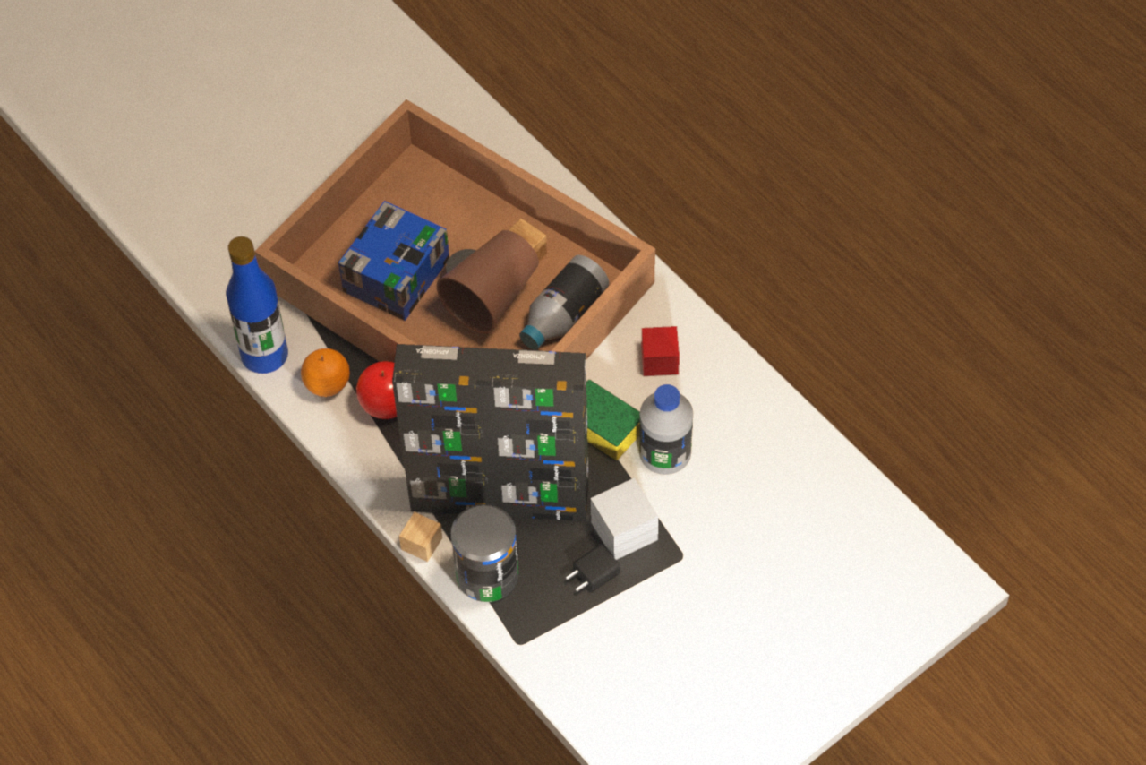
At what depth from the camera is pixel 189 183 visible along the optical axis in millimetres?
3233

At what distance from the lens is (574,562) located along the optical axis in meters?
2.902

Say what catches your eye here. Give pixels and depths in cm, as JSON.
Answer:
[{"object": "block", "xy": [624, 519], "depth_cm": 288.7}, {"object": "box", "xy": [394, 260], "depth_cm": 307.6}]

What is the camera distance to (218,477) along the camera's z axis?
3.956m

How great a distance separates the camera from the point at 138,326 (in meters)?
4.113

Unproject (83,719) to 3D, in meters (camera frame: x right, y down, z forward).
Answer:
(-0.740, 0.510, 3.734)

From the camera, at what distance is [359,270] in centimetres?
306.8

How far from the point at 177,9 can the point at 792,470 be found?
3.596 feet

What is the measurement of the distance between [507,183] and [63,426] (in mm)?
1172

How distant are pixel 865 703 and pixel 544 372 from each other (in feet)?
1.760

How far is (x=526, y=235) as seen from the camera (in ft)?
10.246

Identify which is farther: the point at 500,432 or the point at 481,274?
the point at 481,274

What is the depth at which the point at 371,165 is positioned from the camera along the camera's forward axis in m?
3.192

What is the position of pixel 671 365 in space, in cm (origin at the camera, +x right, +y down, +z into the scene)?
(12.2, -2.0, 304.4)

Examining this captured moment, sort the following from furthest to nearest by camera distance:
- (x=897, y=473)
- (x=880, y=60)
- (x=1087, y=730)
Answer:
(x=880, y=60) → (x=897, y=473) → (x=1087, y=730)

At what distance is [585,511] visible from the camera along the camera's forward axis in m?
2.944

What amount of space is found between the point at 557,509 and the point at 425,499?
6.18 inches

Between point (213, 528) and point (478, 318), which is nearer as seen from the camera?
point (478, 318)
